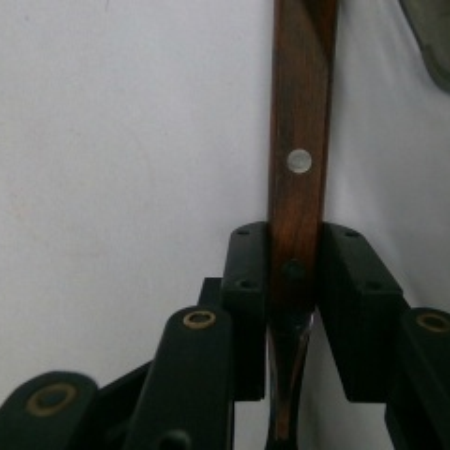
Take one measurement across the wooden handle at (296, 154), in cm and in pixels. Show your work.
True size ≈ 1.1 cm
Opposite edges: (270, 153), (326, 156)
Size in the image = sqrt((326 - 270)^2 + (156 - 153)^2) = 56 px
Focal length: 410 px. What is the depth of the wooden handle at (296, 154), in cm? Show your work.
Distance = focal length * true size / size in the image = 410 * 1.1 / 56 = 8.1 cm
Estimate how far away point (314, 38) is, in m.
0.076
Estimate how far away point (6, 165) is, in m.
0.105
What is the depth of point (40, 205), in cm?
10.5
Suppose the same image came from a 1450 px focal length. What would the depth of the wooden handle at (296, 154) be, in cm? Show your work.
Distance = focal length * true size / size in the image = 1450 * 1.1 / 56 = 28.5 cm
